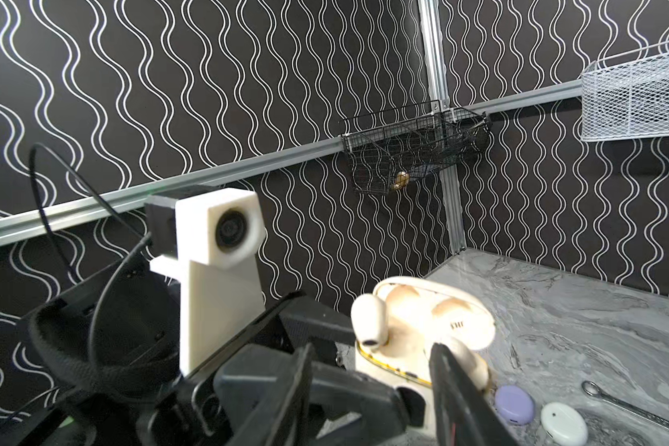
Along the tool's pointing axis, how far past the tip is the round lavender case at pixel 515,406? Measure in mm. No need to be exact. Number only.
153
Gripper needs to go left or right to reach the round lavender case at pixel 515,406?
right
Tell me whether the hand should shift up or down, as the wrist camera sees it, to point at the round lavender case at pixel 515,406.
down
